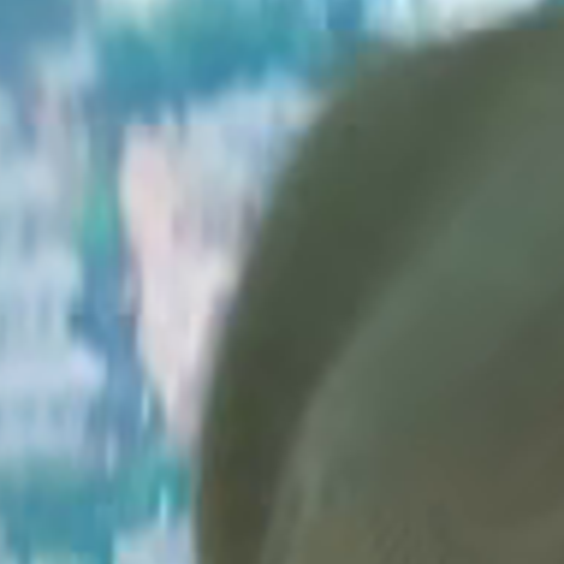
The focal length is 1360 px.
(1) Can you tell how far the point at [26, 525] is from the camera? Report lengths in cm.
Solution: 66.8 centimeters
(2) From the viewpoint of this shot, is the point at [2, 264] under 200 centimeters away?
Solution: Yes
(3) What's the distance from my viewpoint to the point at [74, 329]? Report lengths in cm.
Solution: 65.5 centimeters
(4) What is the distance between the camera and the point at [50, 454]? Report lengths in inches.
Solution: 25.9 inches
